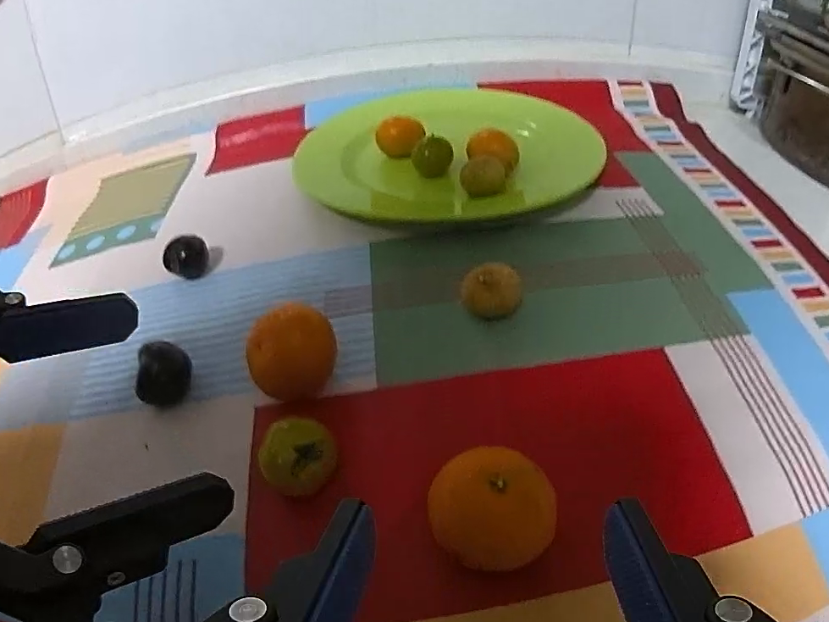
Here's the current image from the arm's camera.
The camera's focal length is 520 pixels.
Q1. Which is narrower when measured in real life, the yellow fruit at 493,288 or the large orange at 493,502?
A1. the yellow fruit

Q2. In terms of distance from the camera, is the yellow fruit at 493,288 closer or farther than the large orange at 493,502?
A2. farther

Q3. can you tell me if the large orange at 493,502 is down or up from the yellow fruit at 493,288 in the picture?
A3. down

